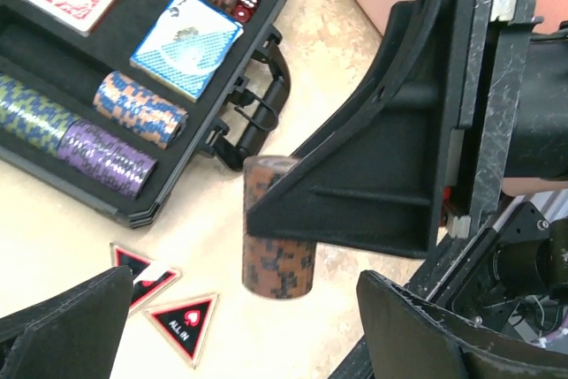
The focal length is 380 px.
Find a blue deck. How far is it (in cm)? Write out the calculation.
Location: (187, 46)
Opposite edges: (156, 23), (219, 66)
Apparent size = sqrt((219 - 156)^2 + (66 - 23)^2) = 76 px
True size: about 6.5 cm
Distance = focal length * true size / apparent size = 380 * 6.5 / 76 = 32.5 cm
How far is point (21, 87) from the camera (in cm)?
29.1
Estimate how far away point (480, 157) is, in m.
0.14
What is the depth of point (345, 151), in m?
0.16
